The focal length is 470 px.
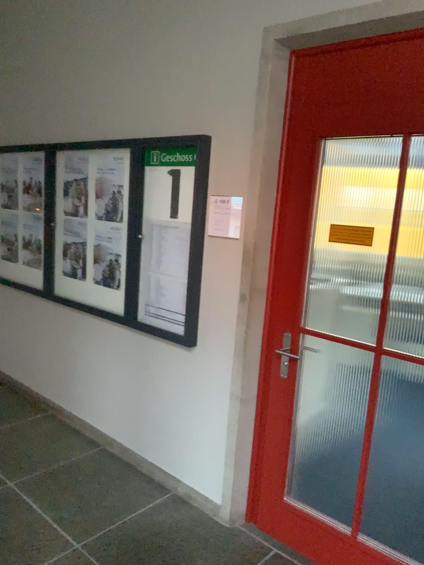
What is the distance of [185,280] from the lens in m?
2.61

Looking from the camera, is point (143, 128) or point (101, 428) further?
point (101, 428)

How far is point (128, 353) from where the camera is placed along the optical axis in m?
3.02

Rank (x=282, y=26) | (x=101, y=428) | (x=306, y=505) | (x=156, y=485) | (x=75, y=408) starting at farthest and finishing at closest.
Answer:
(x=75, y=408) → (x=101, y=428) → (x=156, y=485) → (x=306, y=505) → (x=282, y=26)

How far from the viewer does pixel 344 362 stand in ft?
6.92

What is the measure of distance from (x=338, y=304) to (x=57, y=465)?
1985 millimetres

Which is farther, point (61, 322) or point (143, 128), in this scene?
point (61, 322)

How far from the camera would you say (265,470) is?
239 cm

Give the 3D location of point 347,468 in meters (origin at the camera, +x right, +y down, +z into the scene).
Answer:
(0.61, 0.86, 2.12)

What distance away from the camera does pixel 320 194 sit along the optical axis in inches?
84.6

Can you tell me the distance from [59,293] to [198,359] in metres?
1.39

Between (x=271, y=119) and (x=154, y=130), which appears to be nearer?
(x=271, y=119)

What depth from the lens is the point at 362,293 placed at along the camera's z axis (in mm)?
2010

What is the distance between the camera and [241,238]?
7.62 feet

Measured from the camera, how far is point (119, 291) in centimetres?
302

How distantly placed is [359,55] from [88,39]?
1.91 metres

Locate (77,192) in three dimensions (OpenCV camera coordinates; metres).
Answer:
(-0.92, -0.58, 3.26)

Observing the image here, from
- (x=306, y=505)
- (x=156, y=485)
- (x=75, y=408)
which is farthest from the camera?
(x=75, y=408)

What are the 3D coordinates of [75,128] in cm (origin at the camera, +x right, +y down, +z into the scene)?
(-93, -102, 323)

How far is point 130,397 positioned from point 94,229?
113 cm

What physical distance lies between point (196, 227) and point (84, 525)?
64.2 inches

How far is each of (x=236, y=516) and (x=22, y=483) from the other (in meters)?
1.22

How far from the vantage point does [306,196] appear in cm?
220
